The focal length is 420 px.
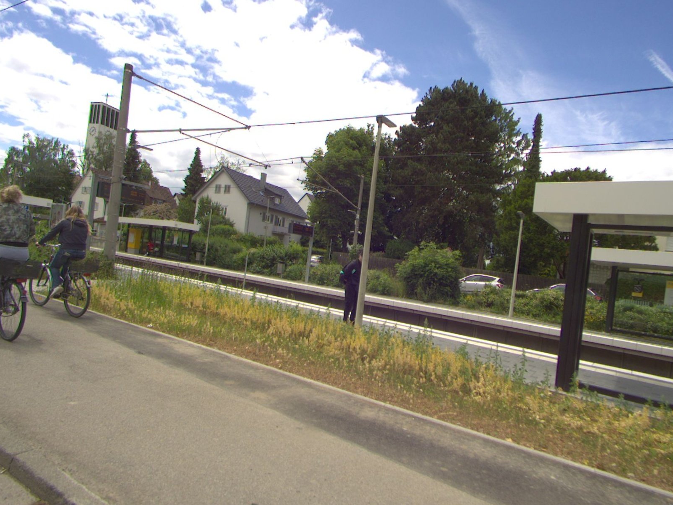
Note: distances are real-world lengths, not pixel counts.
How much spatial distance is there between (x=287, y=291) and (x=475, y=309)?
9.53 meters

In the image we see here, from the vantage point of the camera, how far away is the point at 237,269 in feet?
92.3

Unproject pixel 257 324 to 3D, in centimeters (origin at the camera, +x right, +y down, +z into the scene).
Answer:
(-145, 128, 763)

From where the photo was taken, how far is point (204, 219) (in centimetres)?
4793

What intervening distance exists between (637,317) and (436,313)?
285 inches

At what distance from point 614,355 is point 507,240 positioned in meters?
13.3

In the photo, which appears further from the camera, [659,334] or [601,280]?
[601,280]

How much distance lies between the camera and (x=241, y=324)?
7602 millimetres

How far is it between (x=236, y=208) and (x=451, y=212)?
94.5 ft

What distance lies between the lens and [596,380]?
638 centimetres

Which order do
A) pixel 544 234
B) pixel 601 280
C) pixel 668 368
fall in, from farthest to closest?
1. pixel 601 280
2. pixel 544 234
3. pixel 668 368

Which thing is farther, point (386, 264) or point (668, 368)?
point (386, 264)

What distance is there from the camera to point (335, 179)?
3658cm

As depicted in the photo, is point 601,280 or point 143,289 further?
point 601,280

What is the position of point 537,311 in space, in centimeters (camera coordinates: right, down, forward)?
(844, 238, 1720)

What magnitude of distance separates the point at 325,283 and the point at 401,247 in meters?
11.0

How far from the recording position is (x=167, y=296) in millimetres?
9401

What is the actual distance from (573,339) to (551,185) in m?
2.05

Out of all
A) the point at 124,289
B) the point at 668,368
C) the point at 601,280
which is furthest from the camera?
the point at 601,280

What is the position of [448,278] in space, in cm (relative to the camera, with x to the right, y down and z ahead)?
(536, 122, 1976)

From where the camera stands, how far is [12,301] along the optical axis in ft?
17.3

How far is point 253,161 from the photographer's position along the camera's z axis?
16779 millimetres

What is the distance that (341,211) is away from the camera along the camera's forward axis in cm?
3637
